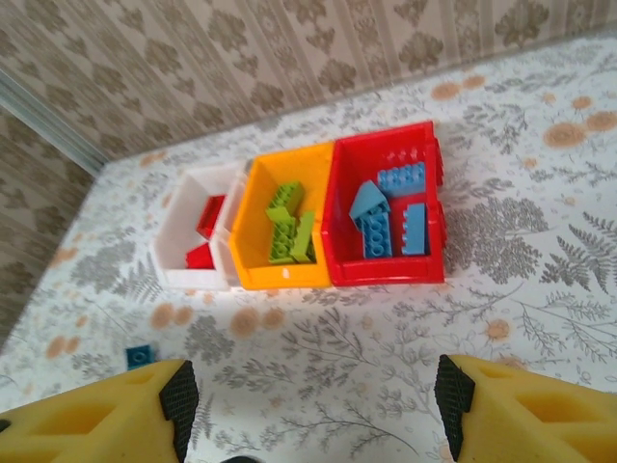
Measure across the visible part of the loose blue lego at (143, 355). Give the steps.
Actual size ≈ 3.7 cm
Edge pixels: (127, 359), (156, 353)
Apparent size = √((156 - 127)² + (359 - 353)²) = 30 px
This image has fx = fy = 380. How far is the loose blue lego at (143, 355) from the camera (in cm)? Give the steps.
Distance = focal length × actual size / apparent size = 380 × 3.7 / 30 = 46.9 cm
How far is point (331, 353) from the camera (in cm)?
41.0
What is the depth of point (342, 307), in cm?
43.5
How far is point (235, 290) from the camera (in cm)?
51.4
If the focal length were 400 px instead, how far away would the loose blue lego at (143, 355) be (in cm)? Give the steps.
Distance = focal length × actual size / apparent size = 400 × 3.7 / 30 = 49.3 cm
